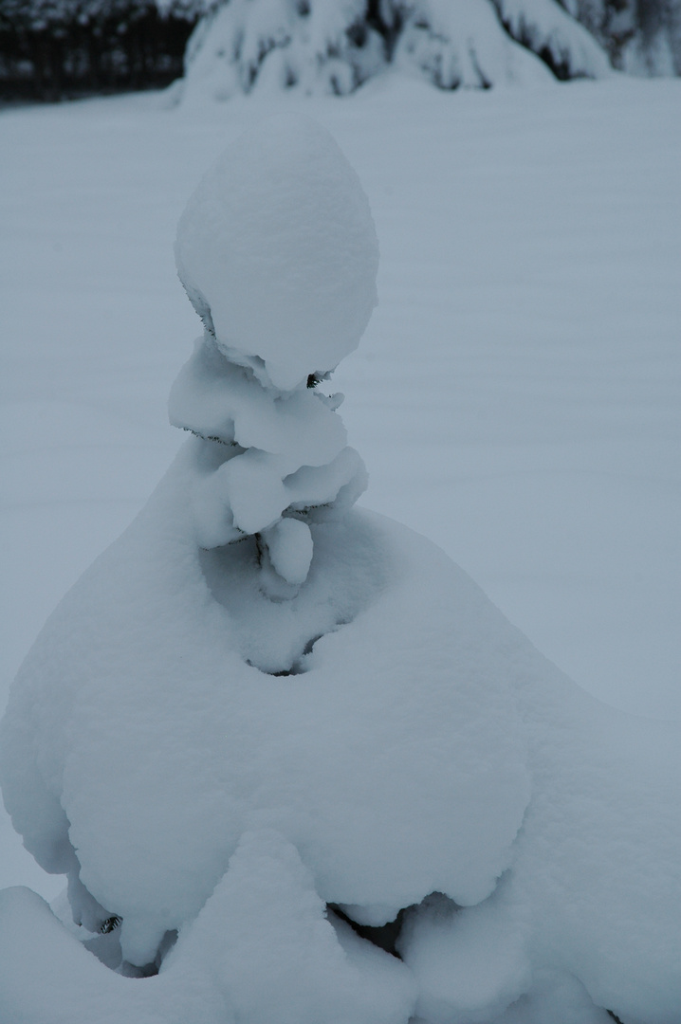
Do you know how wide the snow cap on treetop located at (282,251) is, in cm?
21.5 cm
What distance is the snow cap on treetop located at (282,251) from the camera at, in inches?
59.7 in
